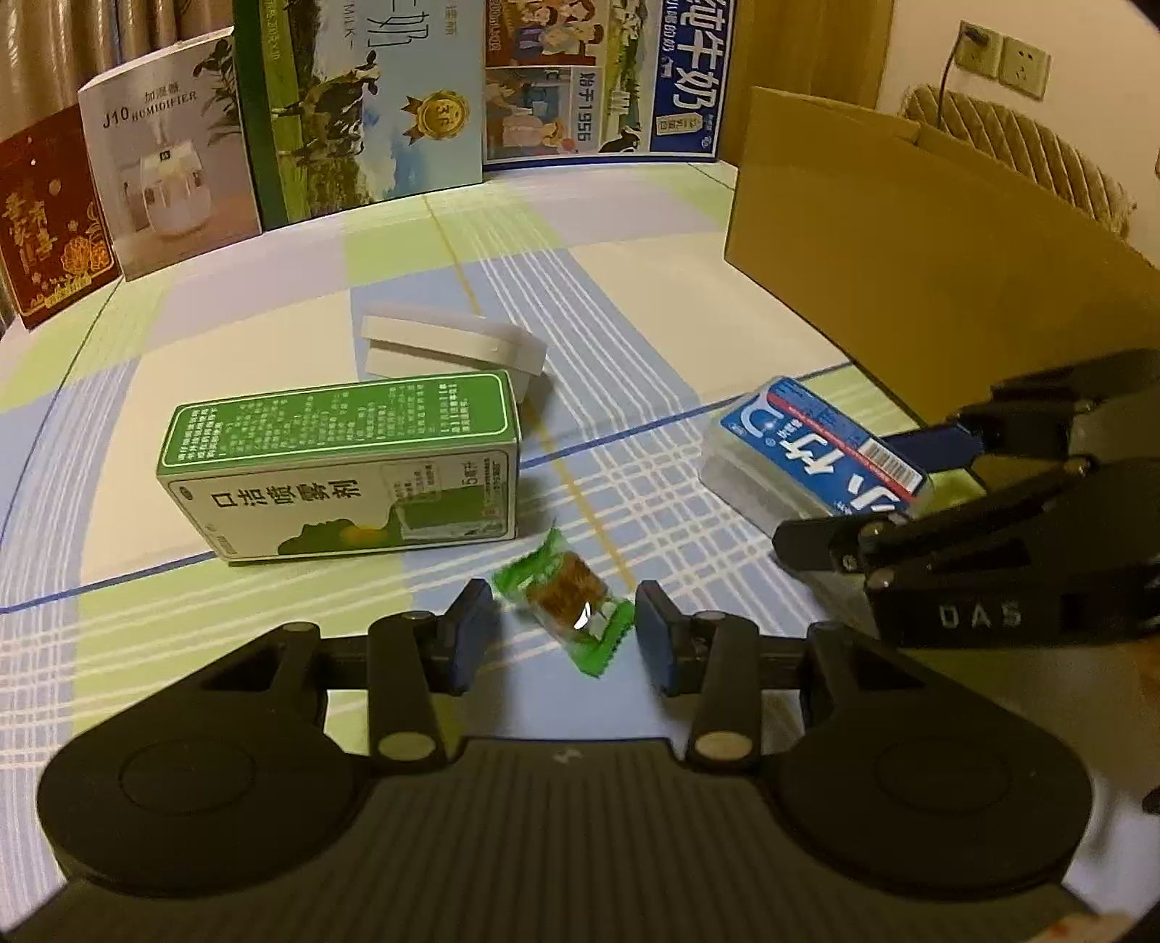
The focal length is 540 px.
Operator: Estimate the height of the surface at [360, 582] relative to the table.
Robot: 0.0 inches
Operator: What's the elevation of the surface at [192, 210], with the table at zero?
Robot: 1.6 inches
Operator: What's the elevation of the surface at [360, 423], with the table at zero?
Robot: 2.1 inches
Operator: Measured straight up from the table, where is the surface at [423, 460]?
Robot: 1.8 inches
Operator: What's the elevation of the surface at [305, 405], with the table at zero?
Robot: 2.2 inches
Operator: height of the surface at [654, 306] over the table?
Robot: 0.0 inches
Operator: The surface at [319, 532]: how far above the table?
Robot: 0.6 inches
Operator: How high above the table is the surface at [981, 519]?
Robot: 3.0 inches
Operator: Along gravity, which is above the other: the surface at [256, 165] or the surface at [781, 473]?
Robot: the surface at [256, 165]
